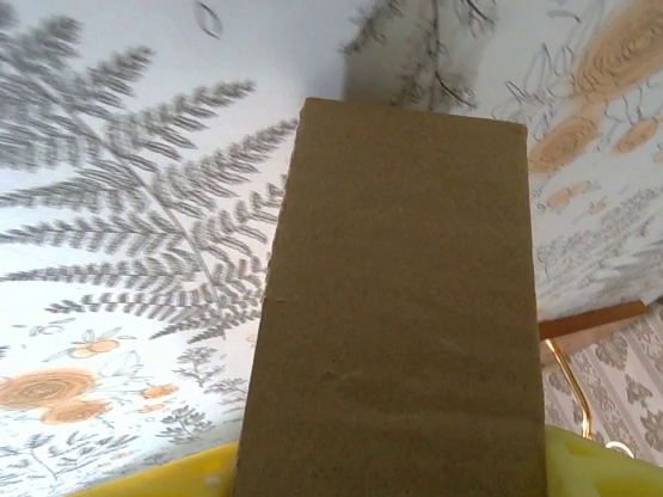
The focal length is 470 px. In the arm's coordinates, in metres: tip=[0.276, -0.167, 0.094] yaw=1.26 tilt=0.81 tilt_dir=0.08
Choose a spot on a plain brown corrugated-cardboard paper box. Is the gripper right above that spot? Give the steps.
Plain brown corrugated-cardboard paper box: at (392, 445)
Going straight down, the gripper lands at: (266, 158)
Gap right in the image ≈ 0.001 m
Gap up in the image ≈ 0.018 m (measured parallel to the ground, though from here the point appears below the landing spot)
Image right, in the arm's axes = (cos(yaw), sin(yaw)) = (cos(1.26), sin(1.26)) = (0.306, 0.952)
Image up, in the arm's axes = (-sin(yaw), cos(yaw)) = (-0.952, 0.306)
Move = gap right * image right + gap up * image up = 0.001 * (0.306, 0.952) + 0.018 * (-0.952, 0.306) = (-0.017, 0.006) m
Target = tip + move = (0.276, -0.167) + (-0.017, 0.006) = (0.259, -0.161) m
Distance to move = sqrt((-0.017)^2 + 0.006^2) = 0.018 m
Lined up (within 0.02 m)? 0.018 < 0.02, so yes
